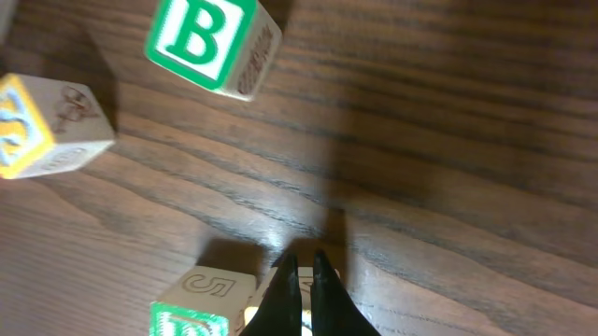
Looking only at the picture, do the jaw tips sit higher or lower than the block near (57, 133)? Lower
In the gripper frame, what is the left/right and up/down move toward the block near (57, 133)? Left by 8.8 cm, then up by 3.6 cm
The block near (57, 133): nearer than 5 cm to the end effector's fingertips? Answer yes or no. No
